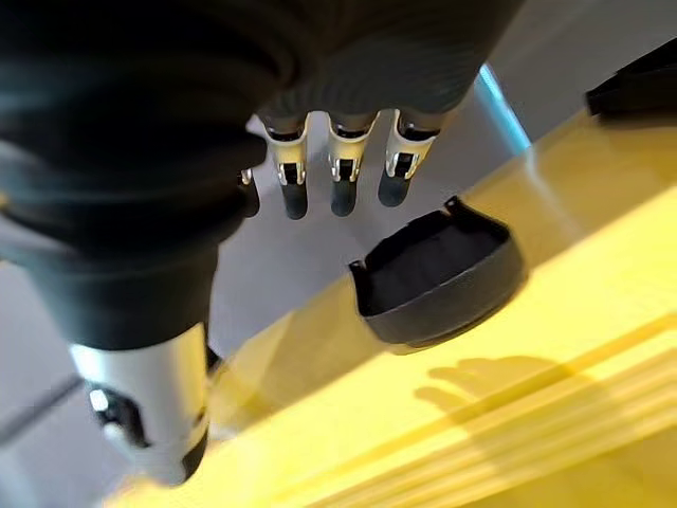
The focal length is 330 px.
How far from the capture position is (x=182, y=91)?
46 millimetres

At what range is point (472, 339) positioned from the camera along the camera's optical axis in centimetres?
22.7

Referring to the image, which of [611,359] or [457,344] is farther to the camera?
[457,344]

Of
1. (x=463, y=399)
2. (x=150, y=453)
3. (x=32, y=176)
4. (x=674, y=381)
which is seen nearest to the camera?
(x=32, y=176)

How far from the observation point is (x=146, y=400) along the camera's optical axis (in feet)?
0.233

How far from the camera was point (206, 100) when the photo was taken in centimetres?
4.9

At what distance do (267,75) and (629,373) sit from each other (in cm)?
18.9

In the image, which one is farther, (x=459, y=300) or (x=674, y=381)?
(x=459, y=300)

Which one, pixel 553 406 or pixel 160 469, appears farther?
pixel 553 406

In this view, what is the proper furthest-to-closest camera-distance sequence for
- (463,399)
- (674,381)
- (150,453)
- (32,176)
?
1. (463,399)
2. (674,381)
3. (150,453)
4. (32,176)

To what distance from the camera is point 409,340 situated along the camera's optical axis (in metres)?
0.256

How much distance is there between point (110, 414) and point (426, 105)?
0.119m

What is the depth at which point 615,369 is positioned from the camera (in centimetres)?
15.1

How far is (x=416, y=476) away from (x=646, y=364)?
121 millimetres

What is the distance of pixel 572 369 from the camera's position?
0.165 metres

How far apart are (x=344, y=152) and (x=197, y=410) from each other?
159mm

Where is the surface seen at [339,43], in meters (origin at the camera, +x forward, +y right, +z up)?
(0.069, 0.003, 0.047)

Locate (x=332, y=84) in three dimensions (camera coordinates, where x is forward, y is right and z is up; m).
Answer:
(0.089, 0.003, 0.049)

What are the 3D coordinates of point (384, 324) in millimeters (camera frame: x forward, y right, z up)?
(262, 49, -43)

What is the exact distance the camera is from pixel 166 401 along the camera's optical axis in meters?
0.074

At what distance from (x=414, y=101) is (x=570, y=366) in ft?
0.498

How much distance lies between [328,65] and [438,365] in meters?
0.203

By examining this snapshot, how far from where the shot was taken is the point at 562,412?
0.158 metres
